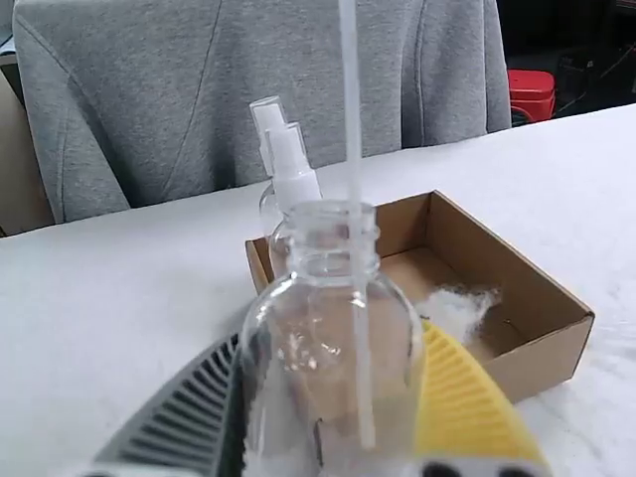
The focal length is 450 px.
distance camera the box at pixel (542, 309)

approximately 0.265 m

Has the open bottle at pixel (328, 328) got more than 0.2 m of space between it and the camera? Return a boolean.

false

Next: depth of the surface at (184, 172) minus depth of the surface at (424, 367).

approximately 0.384 m

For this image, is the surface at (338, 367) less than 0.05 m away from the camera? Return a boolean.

false

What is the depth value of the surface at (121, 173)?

approximately 0.478 m

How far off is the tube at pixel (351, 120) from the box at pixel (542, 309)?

approximately 0.285 m

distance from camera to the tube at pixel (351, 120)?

approximately 0.475 m

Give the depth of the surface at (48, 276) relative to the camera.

approximately 0.393 m

